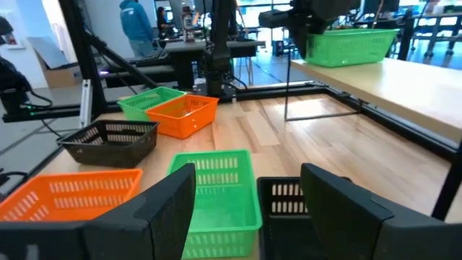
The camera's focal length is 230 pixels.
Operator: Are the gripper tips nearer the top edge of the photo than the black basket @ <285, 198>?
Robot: Yes
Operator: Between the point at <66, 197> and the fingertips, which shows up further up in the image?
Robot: The fingertips
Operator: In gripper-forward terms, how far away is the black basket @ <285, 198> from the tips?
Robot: 14.7 centimetres
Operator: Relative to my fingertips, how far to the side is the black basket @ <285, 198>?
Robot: Right by 5.8 centimetres
